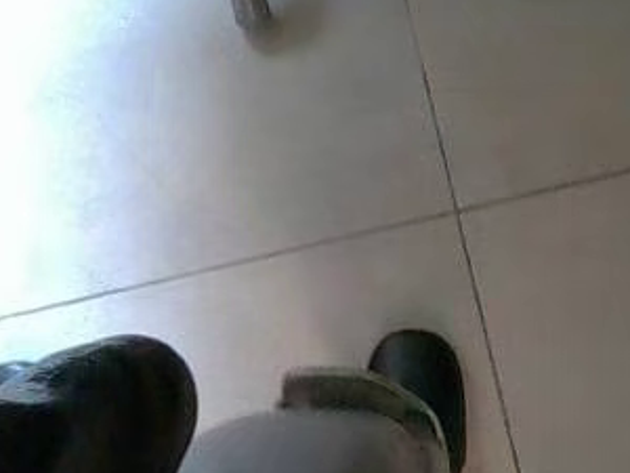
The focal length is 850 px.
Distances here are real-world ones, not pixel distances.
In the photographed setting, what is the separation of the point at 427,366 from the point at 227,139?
8.64 inches

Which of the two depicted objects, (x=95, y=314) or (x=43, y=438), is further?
(x=95, y=314)

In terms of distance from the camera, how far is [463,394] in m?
0.592

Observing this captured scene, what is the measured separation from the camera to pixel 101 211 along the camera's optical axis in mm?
642

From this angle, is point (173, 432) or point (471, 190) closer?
point (173, 432)

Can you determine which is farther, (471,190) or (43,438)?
(471,190)

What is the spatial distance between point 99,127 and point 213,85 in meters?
0.090

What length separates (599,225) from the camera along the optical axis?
1.944ft

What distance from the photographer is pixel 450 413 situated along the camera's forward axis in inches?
22.59

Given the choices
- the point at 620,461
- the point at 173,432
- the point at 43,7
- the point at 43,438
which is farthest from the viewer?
the point at 43,7

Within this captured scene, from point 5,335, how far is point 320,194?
254 millimetres

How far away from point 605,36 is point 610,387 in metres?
0.251

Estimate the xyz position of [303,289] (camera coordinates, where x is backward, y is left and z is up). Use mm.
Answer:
(-615, 8, -38)

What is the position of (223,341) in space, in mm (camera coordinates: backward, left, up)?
(-619, 65, -76)

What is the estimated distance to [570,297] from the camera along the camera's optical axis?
23.26 inches

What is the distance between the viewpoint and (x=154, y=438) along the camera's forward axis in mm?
96

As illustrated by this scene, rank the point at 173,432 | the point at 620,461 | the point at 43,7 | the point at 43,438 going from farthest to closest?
the point at 43,7, the point at 620,461, the point at 173,432, the point at 43,438

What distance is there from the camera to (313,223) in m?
0.619

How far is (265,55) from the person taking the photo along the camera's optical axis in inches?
25.01

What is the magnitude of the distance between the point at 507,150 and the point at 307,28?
0.558 feet

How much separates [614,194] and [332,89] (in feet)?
0.708

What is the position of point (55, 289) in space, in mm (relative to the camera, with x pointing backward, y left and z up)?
(-640, 189, -39)

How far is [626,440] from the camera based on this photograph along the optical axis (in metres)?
0.577
